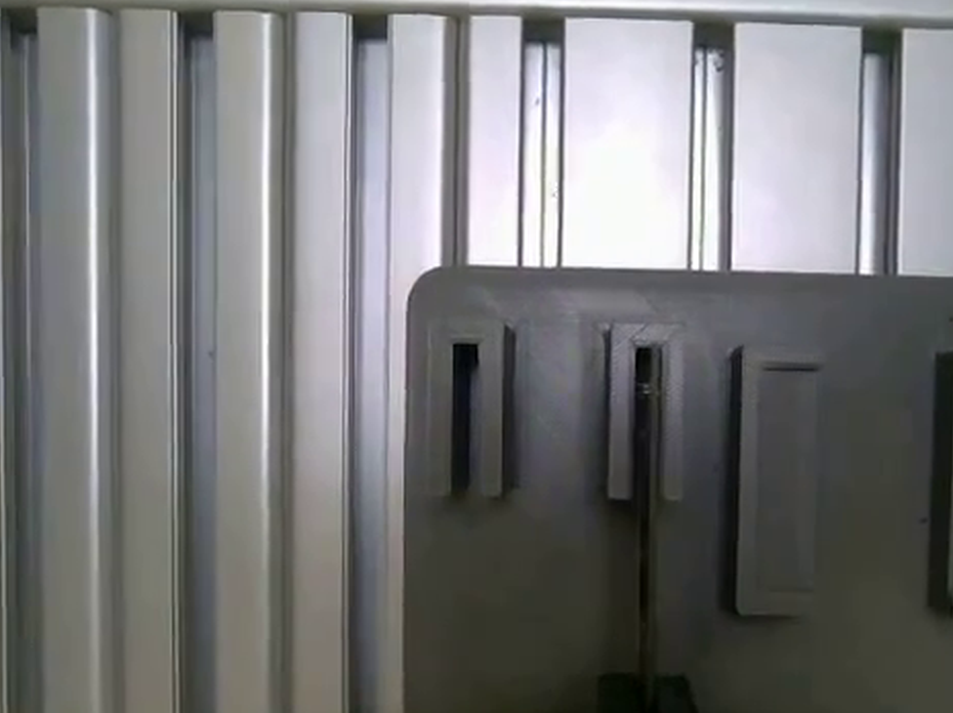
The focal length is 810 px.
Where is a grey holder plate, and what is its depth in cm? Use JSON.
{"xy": [908, 580], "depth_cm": 18.6}
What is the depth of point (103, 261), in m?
0.187
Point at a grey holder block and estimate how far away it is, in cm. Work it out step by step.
Location: (777, 451)
Edge pixels: (775, 616), (778, 353)
Size in pixels = √((778 − 775)² + (616 − 353)²) = 263 px
Physical size ≈ 5.8 cm
Distance = focal length × physical size / size in pixels = 810 × 5.8 / 263 = 17.9 cm
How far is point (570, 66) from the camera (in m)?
0.188
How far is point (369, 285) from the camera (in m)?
0.190
